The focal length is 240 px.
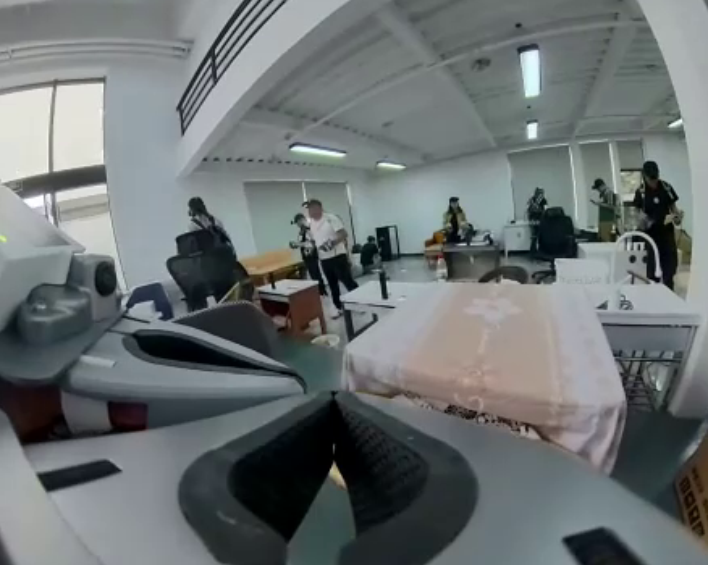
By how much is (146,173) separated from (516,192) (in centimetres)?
703.6

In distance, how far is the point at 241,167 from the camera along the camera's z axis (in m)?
3.920

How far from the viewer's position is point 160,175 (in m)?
2.945

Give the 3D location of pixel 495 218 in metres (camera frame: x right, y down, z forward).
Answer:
(3.215, -1.409, 5.056)

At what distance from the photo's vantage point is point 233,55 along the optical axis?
182.3cm

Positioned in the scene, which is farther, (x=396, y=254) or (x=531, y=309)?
(x=396, y=254)

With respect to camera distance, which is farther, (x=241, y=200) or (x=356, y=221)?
(x=356, y=221)

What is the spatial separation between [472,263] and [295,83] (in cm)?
319.1

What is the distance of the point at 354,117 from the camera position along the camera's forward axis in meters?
3.114

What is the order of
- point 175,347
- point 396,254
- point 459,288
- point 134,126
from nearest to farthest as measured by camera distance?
point 175,347
point 459,288
point 134,126
point 396,254

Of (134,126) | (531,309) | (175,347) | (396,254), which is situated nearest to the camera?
(175,347)

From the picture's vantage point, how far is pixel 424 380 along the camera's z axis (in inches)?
19.50

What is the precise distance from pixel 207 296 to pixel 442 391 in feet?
5.810

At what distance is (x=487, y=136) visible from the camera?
156.32 inches

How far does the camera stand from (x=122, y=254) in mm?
2713

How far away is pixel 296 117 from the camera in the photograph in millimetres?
2751

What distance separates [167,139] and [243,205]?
5.694 ft

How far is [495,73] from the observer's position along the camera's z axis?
213.5 centimetres

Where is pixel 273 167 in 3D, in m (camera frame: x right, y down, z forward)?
(-1.570, -2.303, 4.386)

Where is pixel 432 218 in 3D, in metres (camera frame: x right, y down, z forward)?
(1.956, -1.566, 5.826)

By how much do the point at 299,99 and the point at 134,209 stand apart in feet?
9.528

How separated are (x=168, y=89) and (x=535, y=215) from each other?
672.7cm

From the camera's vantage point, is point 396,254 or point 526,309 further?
point 396,254
